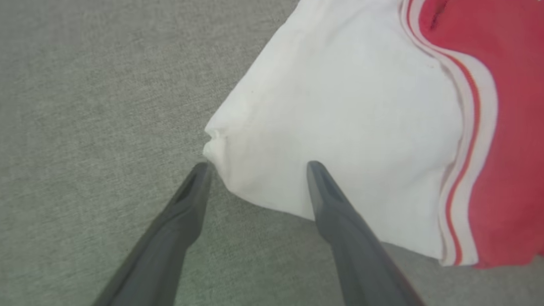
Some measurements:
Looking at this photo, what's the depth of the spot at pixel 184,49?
13.8 centimeters
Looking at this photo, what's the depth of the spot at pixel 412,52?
12.5 centimeters
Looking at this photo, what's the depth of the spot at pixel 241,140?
12.0 centimeters
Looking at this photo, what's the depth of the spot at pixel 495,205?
10.8 centimeters
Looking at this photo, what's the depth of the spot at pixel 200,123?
12.6 centimeters
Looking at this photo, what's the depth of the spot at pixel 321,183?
9.0 centimeters
